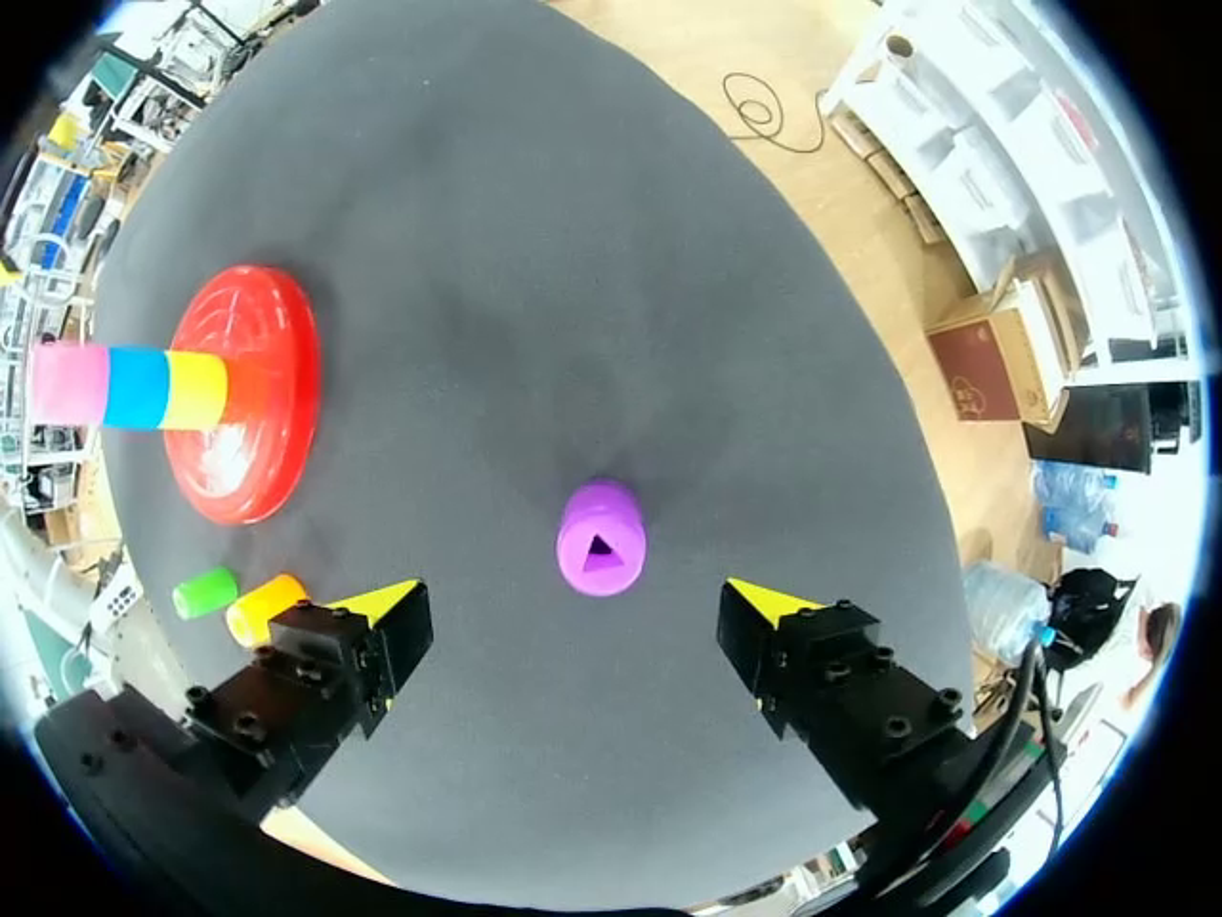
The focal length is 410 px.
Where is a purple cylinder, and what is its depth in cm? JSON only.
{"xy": [600, 543], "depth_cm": 14.0}
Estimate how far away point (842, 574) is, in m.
0.18
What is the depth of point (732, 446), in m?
0.18
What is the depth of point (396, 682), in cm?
7.7
